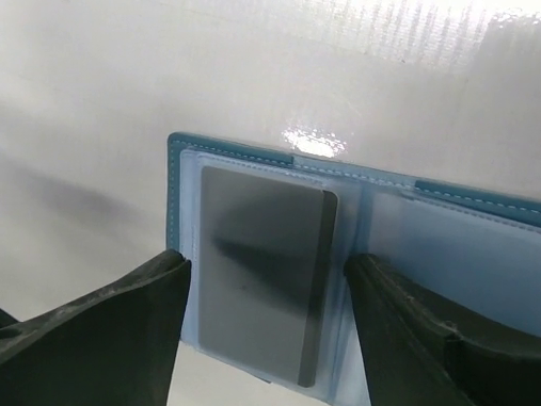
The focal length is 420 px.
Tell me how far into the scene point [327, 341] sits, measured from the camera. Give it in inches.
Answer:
About 6.5 inches
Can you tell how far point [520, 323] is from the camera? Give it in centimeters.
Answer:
About 13.3 centimeters
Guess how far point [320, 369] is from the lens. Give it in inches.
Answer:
About 6.8 inches
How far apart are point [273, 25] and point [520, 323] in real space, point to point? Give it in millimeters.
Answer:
About 129 millimeters
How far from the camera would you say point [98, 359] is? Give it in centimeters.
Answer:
About 7.6 centimeters
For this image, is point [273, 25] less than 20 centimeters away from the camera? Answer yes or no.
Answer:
Yes
